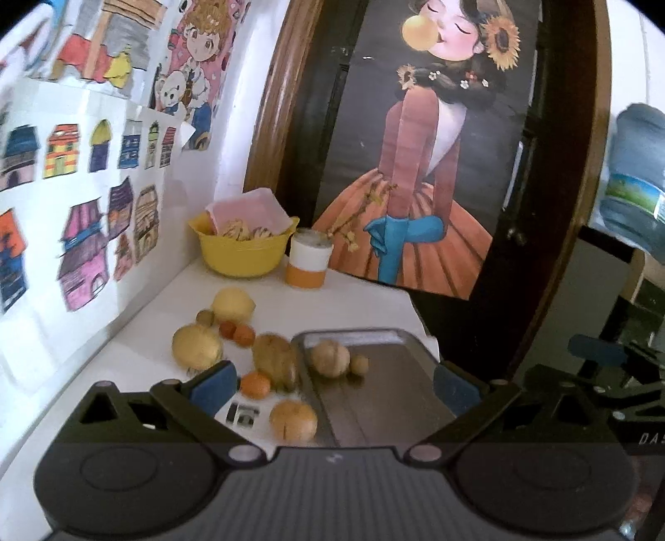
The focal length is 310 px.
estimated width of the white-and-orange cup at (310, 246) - 7.4 centimeters
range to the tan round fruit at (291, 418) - 26.1 centimeters
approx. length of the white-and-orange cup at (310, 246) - 11.0 centimeters
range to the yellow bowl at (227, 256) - 51.5 centimeters
